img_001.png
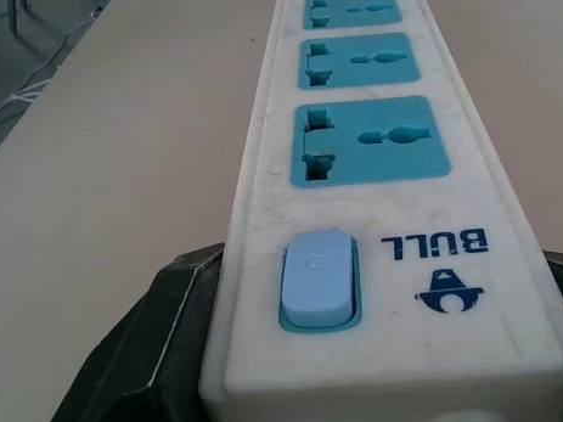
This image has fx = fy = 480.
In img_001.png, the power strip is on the right.
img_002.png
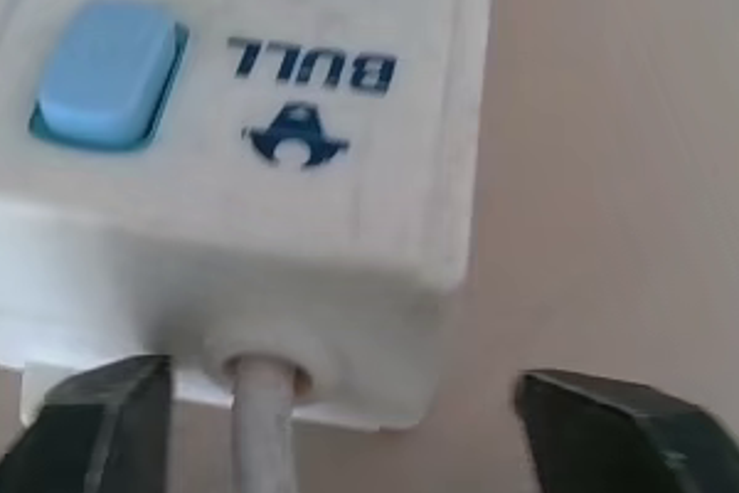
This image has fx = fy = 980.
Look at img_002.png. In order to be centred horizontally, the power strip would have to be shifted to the right.
